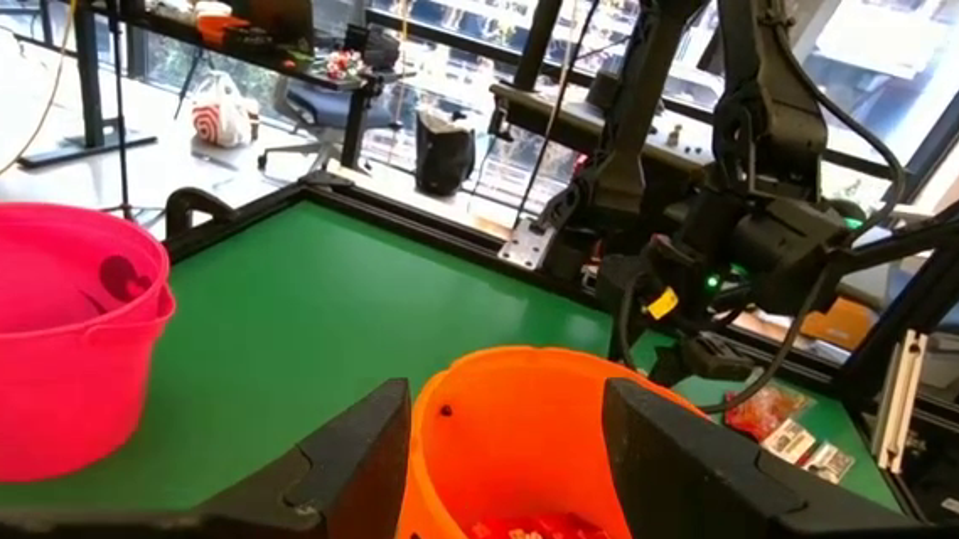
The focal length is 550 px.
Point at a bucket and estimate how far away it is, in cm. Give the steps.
Position in the image: (36, 304)
Edges: (35, 204), (35, 479)
Size in the image = 479 − 204 = 275 px
True size ≈ 16.6 cm
Depth = focal length × true size ÷ size in the image = 550 × 16.6 ÷ 275 = 33.2 cm
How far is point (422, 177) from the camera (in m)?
3.251
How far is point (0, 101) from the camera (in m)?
2.794
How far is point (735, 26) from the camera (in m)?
0.457
